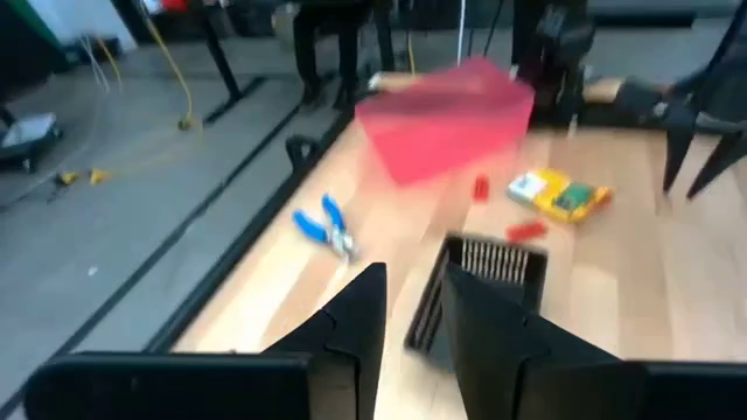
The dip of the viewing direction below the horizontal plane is 42 degrees.
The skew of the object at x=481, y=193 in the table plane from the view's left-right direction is 79 degrees.
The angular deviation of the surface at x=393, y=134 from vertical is 89 degrees.
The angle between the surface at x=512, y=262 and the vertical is 12 degrees.
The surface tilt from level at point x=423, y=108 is 75 degrees.
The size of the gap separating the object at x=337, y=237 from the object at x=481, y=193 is 196 mm.
